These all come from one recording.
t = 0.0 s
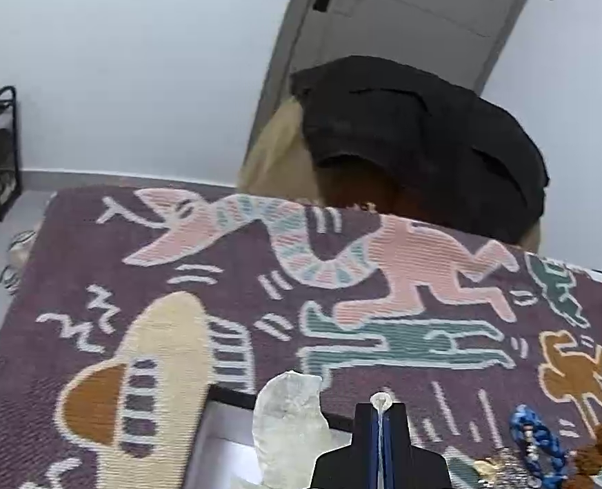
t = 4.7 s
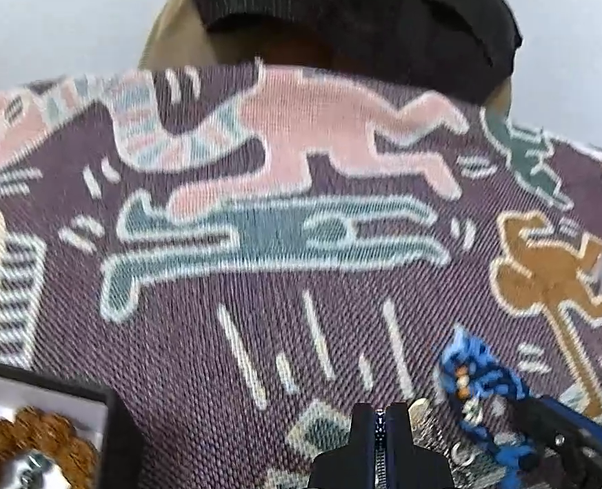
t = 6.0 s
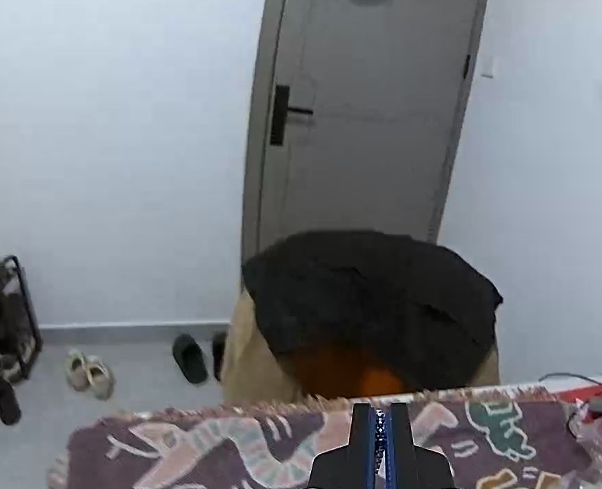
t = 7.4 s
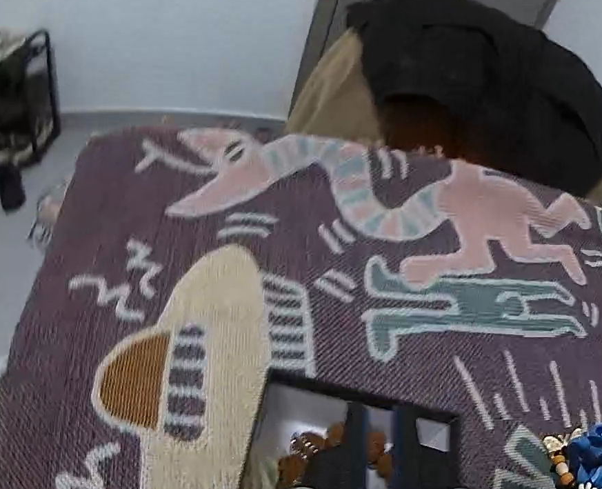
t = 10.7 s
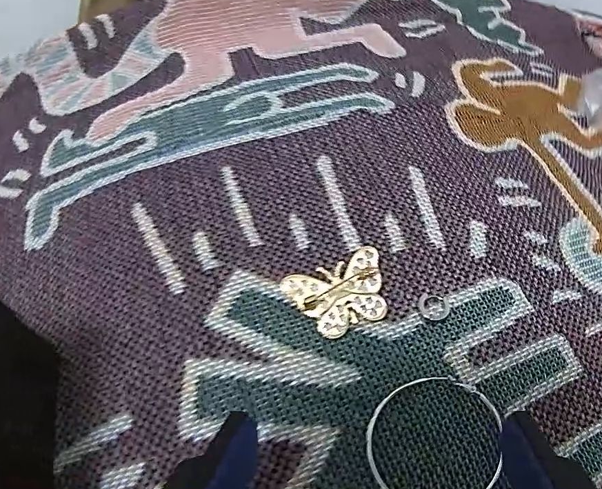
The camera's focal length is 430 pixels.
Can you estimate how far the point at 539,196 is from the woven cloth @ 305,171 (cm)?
12.6
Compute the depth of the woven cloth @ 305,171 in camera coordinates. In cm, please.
21.1
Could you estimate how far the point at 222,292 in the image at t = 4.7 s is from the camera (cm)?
23.0
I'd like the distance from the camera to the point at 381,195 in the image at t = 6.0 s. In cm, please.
178.4
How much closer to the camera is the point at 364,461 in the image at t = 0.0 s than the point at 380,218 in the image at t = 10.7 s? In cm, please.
10.4
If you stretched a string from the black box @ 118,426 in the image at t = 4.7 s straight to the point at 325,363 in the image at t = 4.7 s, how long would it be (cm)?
11.4
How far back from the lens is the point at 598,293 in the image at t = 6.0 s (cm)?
95.4
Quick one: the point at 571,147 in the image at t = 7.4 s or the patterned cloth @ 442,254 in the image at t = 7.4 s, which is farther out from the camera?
point at 571,147 in the image at t = 7.4 s
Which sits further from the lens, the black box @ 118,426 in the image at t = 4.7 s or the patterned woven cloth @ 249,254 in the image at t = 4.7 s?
patterned woven cloth
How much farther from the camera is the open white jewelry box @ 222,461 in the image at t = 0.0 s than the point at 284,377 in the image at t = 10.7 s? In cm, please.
9.2
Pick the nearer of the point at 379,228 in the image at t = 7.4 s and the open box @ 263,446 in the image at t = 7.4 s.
open box @ 263,446 in the image at t = 7.4 s
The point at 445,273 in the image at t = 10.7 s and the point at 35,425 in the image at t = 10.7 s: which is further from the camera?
point at 445,273 in the image at t = 10.7 s
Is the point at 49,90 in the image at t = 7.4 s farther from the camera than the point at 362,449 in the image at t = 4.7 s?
yes
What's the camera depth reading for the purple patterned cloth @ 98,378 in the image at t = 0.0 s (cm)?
26.7
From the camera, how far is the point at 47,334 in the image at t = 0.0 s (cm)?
27.9
